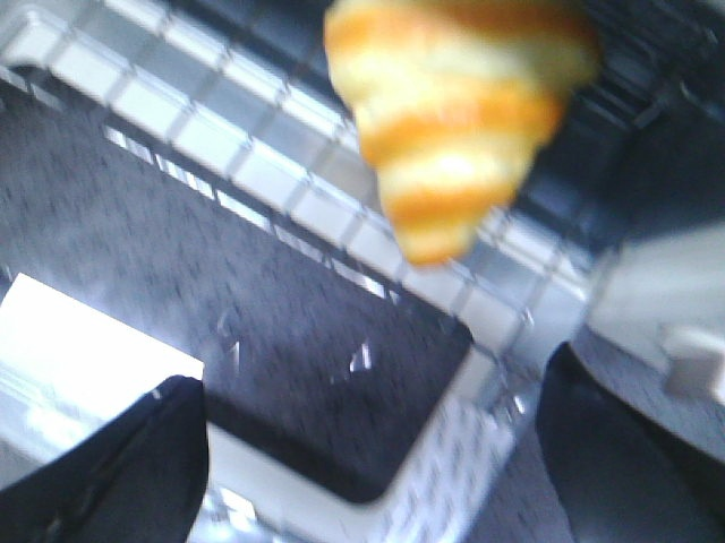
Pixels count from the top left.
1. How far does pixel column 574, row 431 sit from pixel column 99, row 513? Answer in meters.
0.076
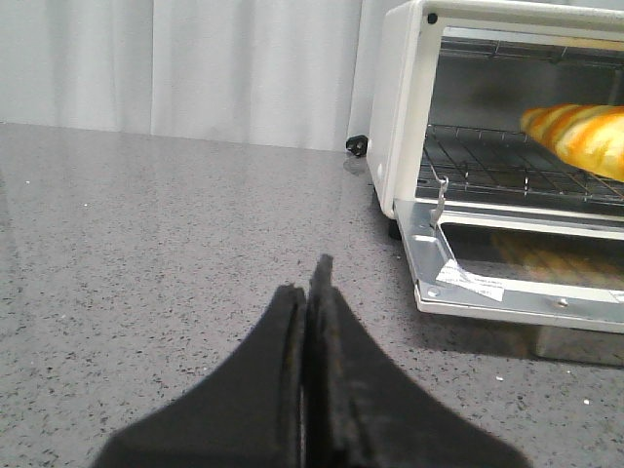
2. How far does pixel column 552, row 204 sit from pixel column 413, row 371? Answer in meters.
0.250
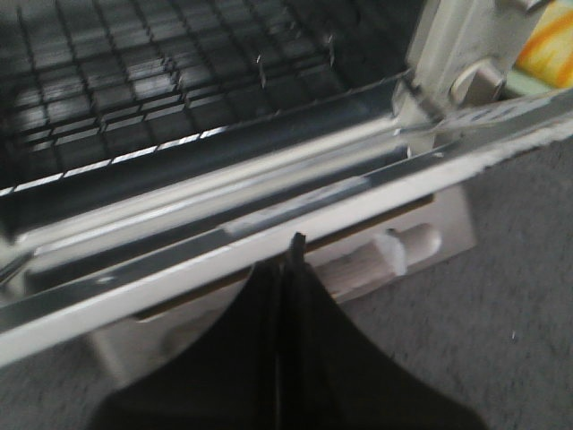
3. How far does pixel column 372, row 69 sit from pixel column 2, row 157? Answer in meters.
0.254
